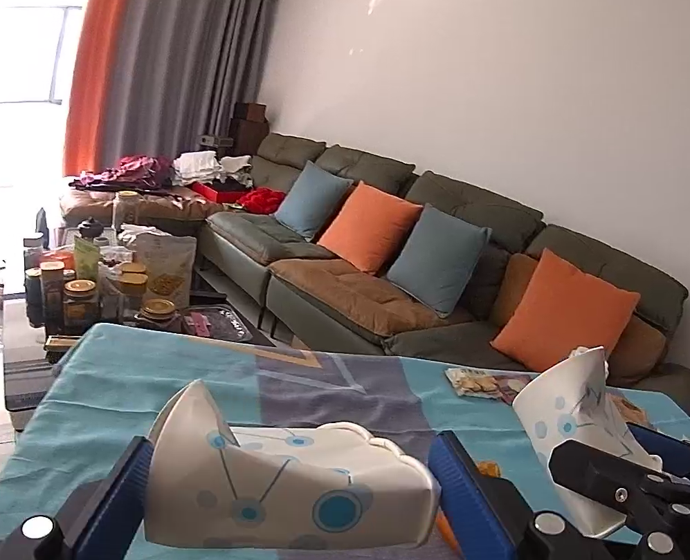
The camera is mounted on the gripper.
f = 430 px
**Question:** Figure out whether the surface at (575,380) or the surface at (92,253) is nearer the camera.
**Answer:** The surface at (575,380).

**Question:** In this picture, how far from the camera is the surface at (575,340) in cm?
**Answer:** 127.7 cm.

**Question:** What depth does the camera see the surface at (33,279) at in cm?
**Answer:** 94.9 cm.

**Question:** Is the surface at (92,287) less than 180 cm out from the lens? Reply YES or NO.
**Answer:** YES.

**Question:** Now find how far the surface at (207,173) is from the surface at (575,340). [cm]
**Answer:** 254.6 cm.

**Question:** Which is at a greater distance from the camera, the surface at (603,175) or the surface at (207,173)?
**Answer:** The surface at (207,173).

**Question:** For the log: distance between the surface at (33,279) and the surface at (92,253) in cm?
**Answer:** 19.4 cm.

